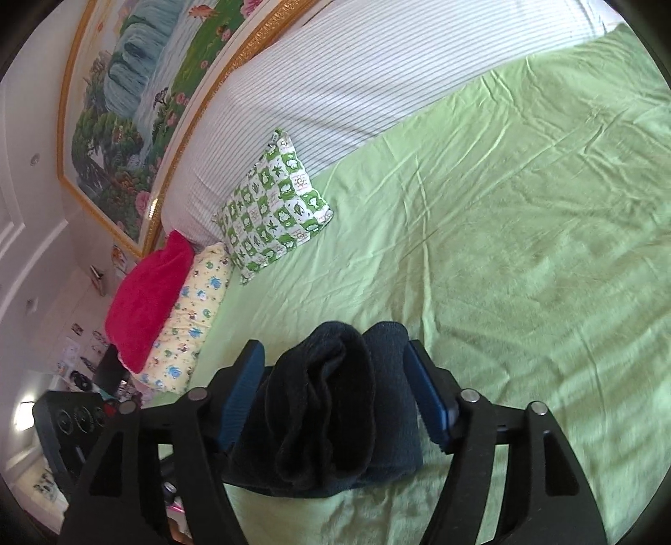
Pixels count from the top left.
Operator: What depth does the camera see the spot at pixel (214, 79) at?
Robot: 55 cm, roughly.
Operator: How far away from the viewer does the spot at pixel (370, 250) sit?
Robot: Approximately 37 cm.
Operator: checking depth order, the spot at pixel (306, 287) or the spot at pixel (435, 279) nearer the camera?
Robot: The spot at pixel (435, 279) is the nearer one.
Operator: How much is the distance from the spot at pixel (435, 279) to the spot at pixel (370, 250)?
Robot: Around 15 cm.
